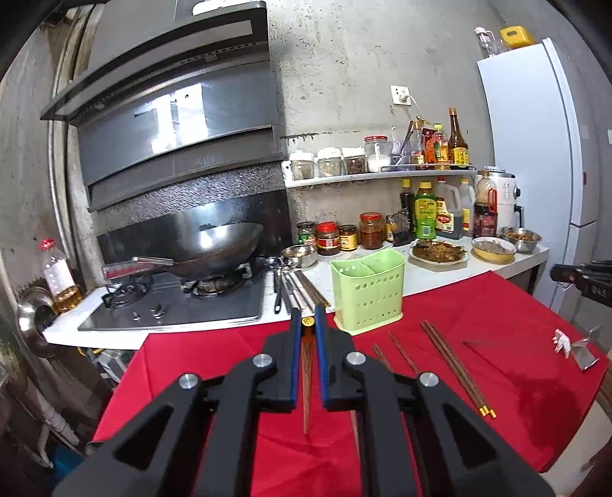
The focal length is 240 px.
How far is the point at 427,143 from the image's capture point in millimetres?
771

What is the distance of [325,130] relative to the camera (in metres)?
0.793

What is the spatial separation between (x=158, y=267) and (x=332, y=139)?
28.77 inches

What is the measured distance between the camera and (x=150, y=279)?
79.9 centimetres

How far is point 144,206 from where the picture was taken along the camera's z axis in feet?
2.642

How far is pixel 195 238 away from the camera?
2.655ft

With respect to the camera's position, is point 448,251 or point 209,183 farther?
point 209,183

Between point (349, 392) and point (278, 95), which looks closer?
point (349, 392)

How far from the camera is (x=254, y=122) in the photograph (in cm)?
70.7

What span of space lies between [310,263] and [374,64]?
86.3 cm

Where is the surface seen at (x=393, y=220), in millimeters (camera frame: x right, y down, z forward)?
(347, -144, 874)

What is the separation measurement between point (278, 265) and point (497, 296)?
68.9 centimetres

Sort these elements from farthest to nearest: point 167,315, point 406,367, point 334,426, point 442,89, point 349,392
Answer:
point 442,89 > point 167,315 > point 406,367 > point 334,426 > point 349,392

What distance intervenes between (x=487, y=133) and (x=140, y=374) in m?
1.640

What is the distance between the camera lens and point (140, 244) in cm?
85.4

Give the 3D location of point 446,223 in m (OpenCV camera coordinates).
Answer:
(0.597, -0.144, 0.866)

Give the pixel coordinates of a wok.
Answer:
(218, 246)

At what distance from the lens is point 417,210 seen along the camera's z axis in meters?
0.886
